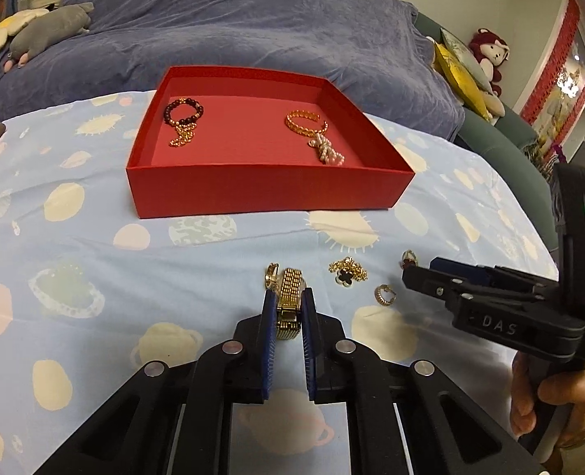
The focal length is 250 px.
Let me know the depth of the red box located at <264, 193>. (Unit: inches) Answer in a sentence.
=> Looking through the camera, the red box located at <264, 193> is about 7.4in away.
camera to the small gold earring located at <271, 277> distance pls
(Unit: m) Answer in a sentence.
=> From the viewpoint of this photo, the small gold earring located at <271, 277> is 0.168m away.
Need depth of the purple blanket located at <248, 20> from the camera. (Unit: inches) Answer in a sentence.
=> The purple blanket located at <248, 20> lies at roughly 29.9in from the camera.
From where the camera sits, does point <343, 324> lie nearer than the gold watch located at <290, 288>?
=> no
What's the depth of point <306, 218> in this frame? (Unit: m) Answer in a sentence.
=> Point <306, 218> has a depth from the camera of 0.217m.
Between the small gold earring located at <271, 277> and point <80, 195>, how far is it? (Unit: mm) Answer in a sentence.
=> The distance separating point <80, 195> and the small gold earring located at <271, 277> is roughly 183mm.
